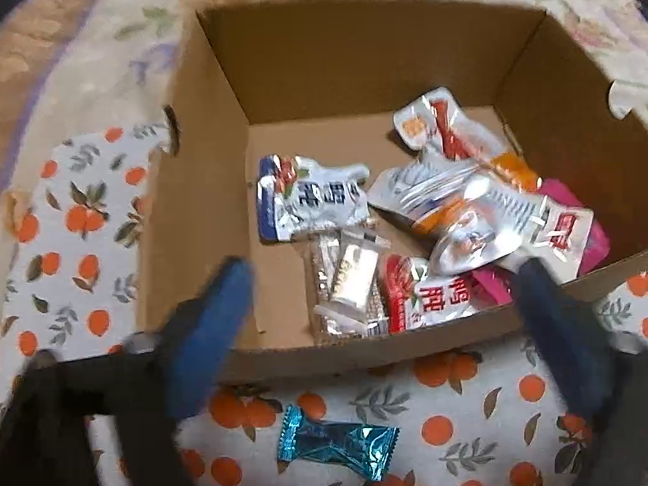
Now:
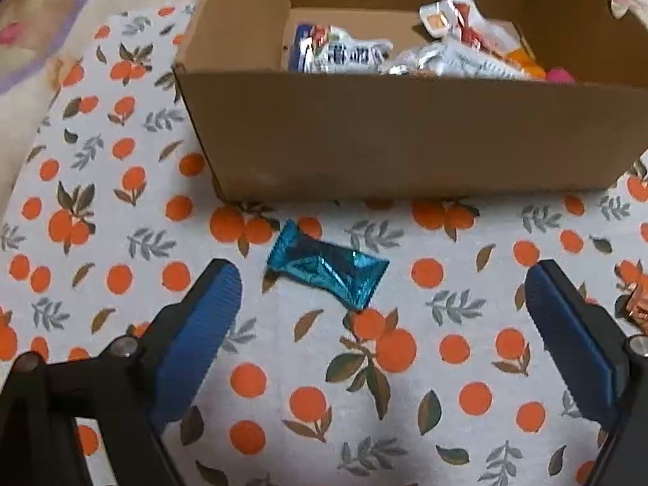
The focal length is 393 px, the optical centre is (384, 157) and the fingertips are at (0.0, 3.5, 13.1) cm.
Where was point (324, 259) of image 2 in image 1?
[335, 445]
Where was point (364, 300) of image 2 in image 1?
[380, 470]
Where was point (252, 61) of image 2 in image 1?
[216, 217]
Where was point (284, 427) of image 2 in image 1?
out of view
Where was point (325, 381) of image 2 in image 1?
out of view
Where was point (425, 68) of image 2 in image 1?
[409, 201]
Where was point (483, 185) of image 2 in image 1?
[485, 337]
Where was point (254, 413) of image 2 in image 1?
out of view
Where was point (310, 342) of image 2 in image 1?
out of view
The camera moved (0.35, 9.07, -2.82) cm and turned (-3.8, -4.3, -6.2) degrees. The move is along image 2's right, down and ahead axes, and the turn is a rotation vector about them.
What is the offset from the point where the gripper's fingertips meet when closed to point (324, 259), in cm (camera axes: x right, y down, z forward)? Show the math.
Match in image 1: (335, 445)
Lens distortion: too large to triangulate
Estimated depth ≈ 22.0 cm
Right of the camera ≈ -3.5 cm
Down from the camera ≈ 5.9 cm
From the fingertips = (right, down, depth) - fingertips = (-3.5, 5.9, 22.0) - (0.0, 3.5, 13.1) = (-3.5, 2.4, 8.9) cm
Between the fingers? no
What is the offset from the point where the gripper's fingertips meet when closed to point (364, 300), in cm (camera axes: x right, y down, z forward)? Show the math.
Match in image 1: (380, 470)
Lens distortion: too large to triangulate
Estimated depth ≈ 21.8 cm
Right of the camera ≈ -1.2 cm
Down from the camera ≈ 8.3 cm
From the fingertips = (right, down, depth) - fingertips = (-1.2, 8.3, 21.8) - (0.0, 3.5, 13.1) = (-1.2, 4.8, 8.7) cm
Between the fingers? no
